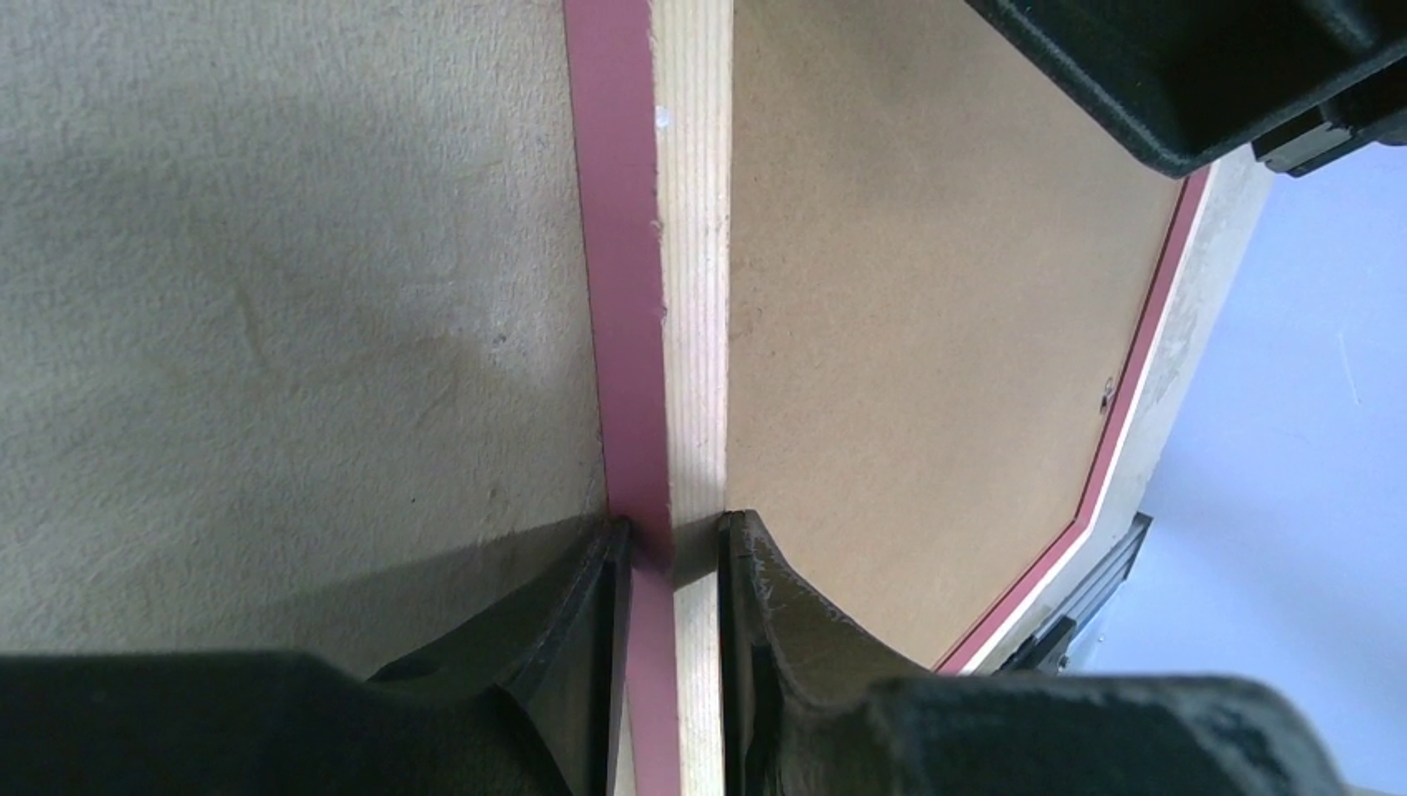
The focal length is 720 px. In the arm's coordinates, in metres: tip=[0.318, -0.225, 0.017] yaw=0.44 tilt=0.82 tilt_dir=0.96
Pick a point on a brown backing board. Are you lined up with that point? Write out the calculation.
Brown backing board: at (949, 216)
Spot straight below the gripper: (676, 525)
Gap right in the image ≈ 0.118 m
Gap up in the image ≈ 0.046 m
Image right, in the arm's axes = (cos(yaw), sin(yaw)) = (cos(0.44), sin(0.44)) = (0.905, 0.426)
Image up, in the arm's axes = (-sin(yaw), cos(yaw)) = (-0.426, 0.905)
Move = gap right × image right + gap up × image up = 0.118 × (0.905, 0.426) + 0.046 × (-0.426, 0.905) = (0.087, 0.092) m
Target = tip + move = (0.318, -0.225) + (0.087, 0.092) = (0.405, -0.133) m
Length of the move = √(0.087² + 0.092²) = 0.127 m
Lined up (within 0.02 m)? 0.127 ≥ 0.02, so no
